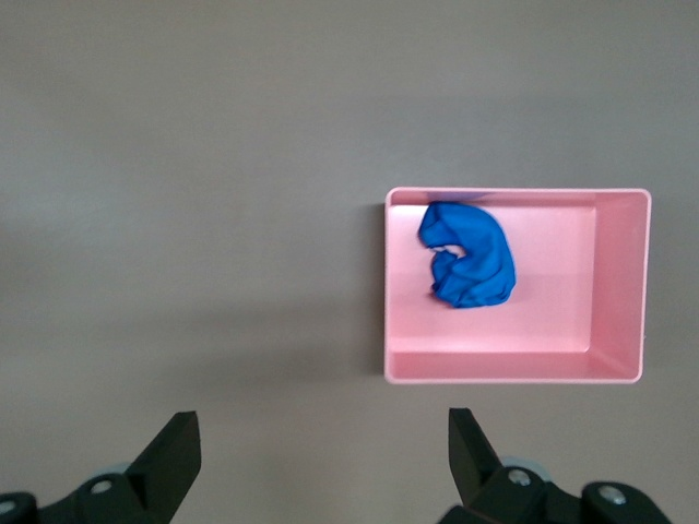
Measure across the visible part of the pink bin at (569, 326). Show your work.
Real size ≈ 33.2 cm
Edge pixels: (386, 285), (645, 286)
Apparent size = √((645 - 386)² + (286 - 285)²) = 259 px
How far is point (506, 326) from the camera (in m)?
0.628
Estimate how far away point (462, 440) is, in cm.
12.8
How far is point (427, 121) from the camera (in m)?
0.607
